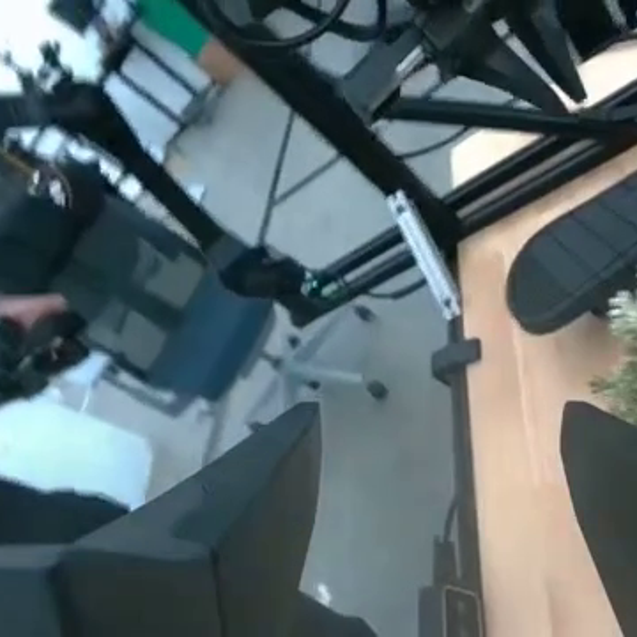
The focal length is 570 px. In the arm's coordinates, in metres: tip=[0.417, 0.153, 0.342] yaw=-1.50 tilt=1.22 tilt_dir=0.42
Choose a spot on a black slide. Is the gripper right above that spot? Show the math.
Black slide: pixel (579, 262)
Going straight down, the gripper lands: right of the picture
Offset right in the picture ≈ -0.047 m
Offset up in the picture ≈ 0.284 m
Picture right, in the arm's axes = (cos(yaw), sin(yaw)) = (cos(-1.50), sin(-1.50)) = (0.071, -0.997)
Picture up, in the arm's axes = (-sin(yaw), cos(yaw)) = (0.997, 0.071)
Move = offset right × picture right + offset up × picture up = -0.047 × (0.071, -0.997) + 0.284 × (0.997, 0.071) = (0.280, 0.067) m
Goal = tip + move = (0.417, 0.153) + (0.280, 0.067) = (0.697, 0.220) m
Length of the move = √(0.280² + 0.067²) = 0.288 m
Lined up (within 0.02 m)? 0.288 ≥ 0.02, so no
